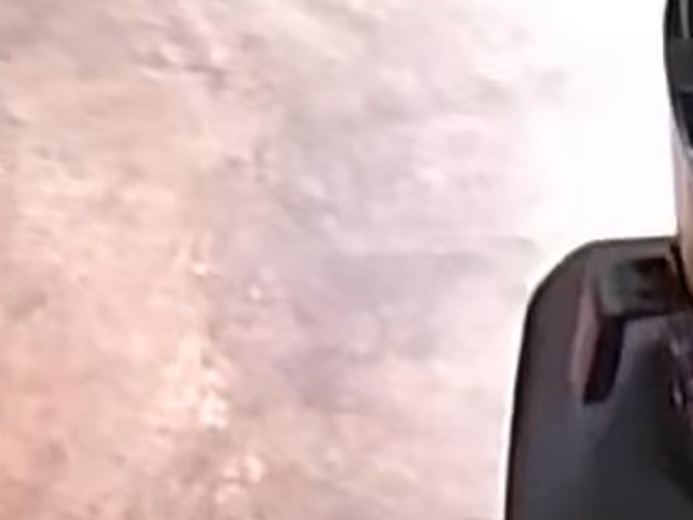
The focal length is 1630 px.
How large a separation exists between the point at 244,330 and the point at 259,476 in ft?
0.561

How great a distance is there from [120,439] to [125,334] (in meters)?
0.120

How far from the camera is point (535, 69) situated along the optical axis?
5.775ft

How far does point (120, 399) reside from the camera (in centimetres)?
160.3

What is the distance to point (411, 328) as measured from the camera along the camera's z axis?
5.335 feet

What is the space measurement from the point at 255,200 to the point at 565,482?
0.968 meters

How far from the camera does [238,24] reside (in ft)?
6.008

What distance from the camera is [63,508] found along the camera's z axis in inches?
61.00

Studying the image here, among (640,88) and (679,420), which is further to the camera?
(640,88)

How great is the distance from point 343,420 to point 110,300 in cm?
27.5

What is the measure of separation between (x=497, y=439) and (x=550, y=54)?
1.489ft

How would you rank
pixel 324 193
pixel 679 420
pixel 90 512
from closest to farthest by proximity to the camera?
pixel 679 420 → pixel 90 512 → pixel 324 193

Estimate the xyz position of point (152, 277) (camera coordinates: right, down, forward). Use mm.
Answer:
(-193, 17, 1666)

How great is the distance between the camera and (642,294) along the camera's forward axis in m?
0.678

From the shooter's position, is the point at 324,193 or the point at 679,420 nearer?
the point at 679,420

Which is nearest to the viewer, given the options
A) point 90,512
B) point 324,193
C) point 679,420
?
point 679,420

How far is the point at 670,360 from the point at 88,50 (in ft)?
3.840

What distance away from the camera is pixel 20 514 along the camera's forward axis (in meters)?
1.554

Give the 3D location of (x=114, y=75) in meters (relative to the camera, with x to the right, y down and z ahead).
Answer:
(-0.248, -0.198, 1.779)

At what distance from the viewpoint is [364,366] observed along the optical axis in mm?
1604

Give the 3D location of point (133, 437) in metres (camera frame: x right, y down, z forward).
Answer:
(-0.199, 0.167, 1.576)

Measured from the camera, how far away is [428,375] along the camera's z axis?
1.598 metres
